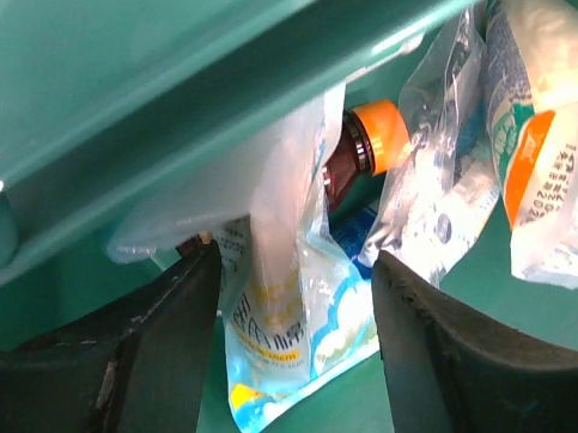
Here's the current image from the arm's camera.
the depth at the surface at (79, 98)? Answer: 7.1 centimetres
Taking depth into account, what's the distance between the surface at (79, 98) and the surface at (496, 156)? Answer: 14.5 centimetres
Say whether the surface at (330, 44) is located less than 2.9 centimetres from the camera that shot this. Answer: no
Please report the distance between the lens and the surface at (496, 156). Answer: 16.8 centimetres
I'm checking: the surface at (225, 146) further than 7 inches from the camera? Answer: no
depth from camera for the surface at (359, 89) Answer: 19.6 centimetres
